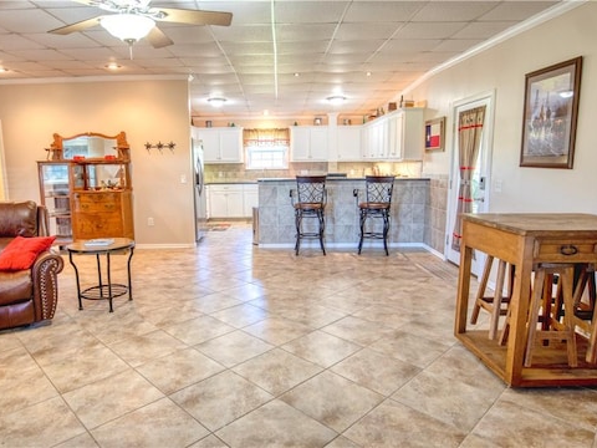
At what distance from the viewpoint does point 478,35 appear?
406cm

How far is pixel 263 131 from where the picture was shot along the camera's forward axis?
9582 mm

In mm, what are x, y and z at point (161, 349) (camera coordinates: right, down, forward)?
(-996, 902, 2698)

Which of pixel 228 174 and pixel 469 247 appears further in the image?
pixel 228 174

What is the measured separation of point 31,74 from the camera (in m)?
5.12

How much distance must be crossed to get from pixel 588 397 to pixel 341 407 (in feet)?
4.58

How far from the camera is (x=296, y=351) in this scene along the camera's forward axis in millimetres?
2723

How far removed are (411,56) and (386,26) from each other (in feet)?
4.11

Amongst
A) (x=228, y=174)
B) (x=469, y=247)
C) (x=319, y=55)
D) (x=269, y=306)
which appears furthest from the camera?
(x=228, y=174)

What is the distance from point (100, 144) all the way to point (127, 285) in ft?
9.10

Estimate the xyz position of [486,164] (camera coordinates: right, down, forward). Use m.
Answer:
(1.99, -0.63, 4.31)

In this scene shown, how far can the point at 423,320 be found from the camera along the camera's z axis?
332cm

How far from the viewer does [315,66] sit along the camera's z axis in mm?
5116

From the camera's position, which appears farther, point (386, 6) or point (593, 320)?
point (386, 6)

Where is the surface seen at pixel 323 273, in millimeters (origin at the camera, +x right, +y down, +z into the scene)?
(292, 594, 4700)

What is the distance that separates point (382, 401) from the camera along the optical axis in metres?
2.17

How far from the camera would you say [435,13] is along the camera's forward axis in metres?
3.42

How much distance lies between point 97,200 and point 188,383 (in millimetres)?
4172

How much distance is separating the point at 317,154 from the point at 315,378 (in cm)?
743

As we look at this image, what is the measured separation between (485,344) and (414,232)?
349 centimetres

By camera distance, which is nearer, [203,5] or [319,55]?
[203,5]

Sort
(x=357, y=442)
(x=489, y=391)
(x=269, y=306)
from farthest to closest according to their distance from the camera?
(x=269, y=306) → (x=489, y=391) → (x=357, y=442)

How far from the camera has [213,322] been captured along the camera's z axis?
125 inches
